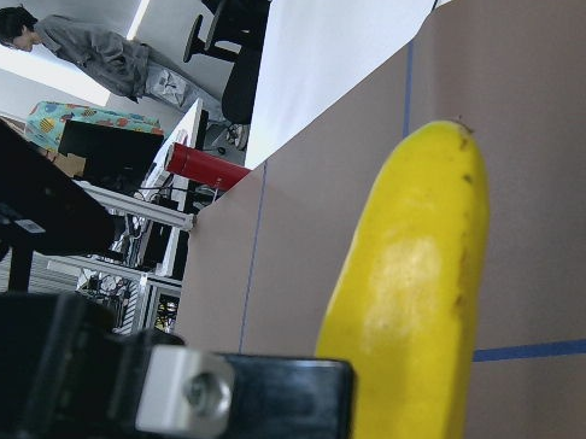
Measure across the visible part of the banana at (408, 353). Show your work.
Real span ≈ 4.2 cm
Opposite edges: (318, 341), (470, 362)
Apparent span = √((470 - 318)² + (362 - 341)²) = 153 px
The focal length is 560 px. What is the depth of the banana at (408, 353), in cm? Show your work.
Distance = focal length × real span / apparent span = 560 × 4.2 / 153 = 15.4 cm
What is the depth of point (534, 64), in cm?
49.5
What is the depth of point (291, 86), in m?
1.275
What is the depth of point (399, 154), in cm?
17.1
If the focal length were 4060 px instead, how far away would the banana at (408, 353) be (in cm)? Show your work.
Distance = focal length × real span / apparent span = 4060 × 4.2 / 153 = 111.5 cm
